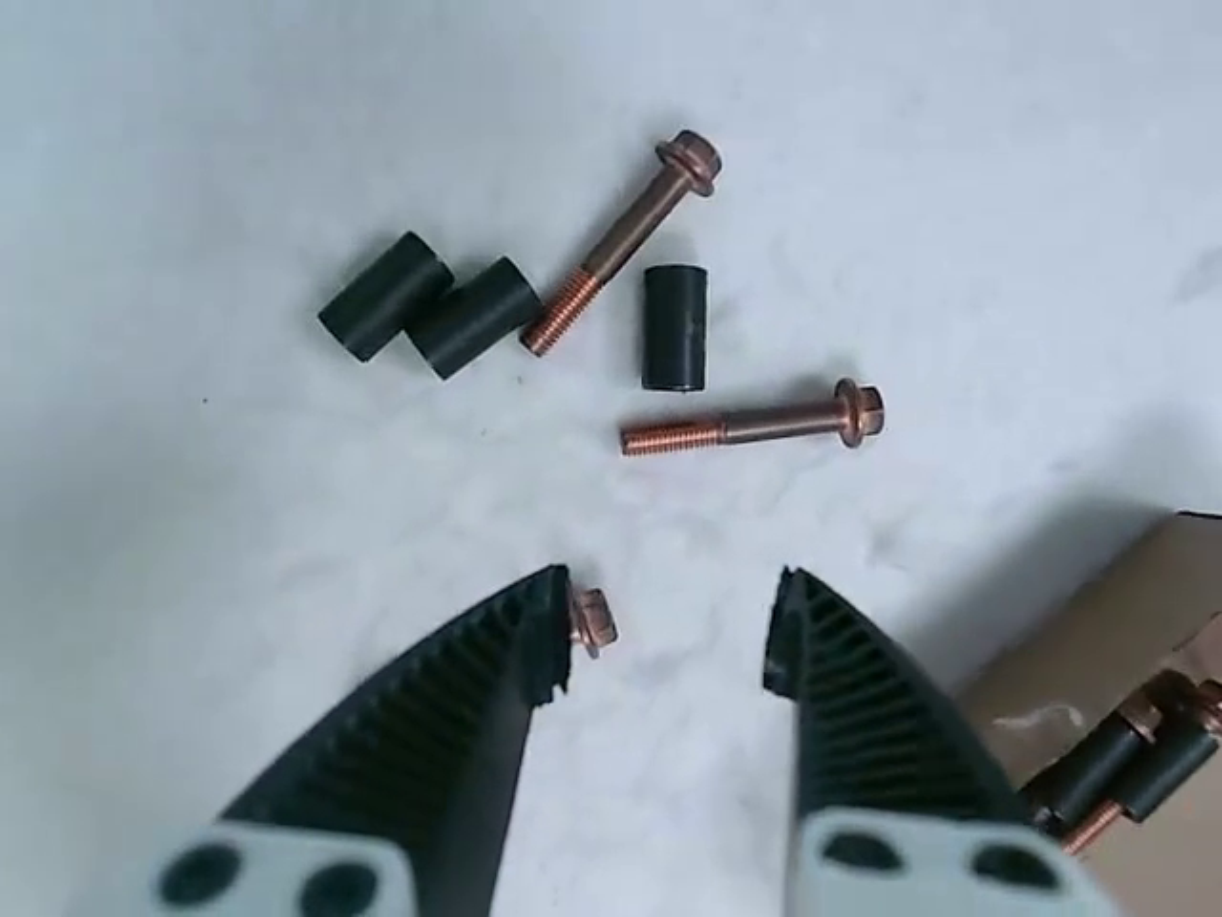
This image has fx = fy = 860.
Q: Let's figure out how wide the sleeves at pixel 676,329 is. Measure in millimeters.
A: 17 mm
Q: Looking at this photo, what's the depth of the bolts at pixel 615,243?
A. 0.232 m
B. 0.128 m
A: A
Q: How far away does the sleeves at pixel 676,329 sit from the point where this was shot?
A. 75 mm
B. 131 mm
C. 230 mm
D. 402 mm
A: C
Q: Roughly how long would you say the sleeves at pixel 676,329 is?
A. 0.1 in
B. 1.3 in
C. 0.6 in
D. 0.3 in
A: B
